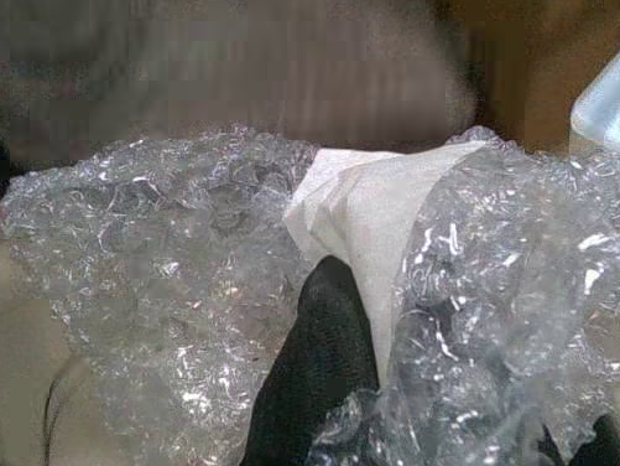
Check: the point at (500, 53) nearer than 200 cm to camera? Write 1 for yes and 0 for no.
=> 1
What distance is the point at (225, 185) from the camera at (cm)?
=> I'd estimate 12.7 cm.
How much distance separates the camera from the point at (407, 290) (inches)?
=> Estimated at 2.5 in.
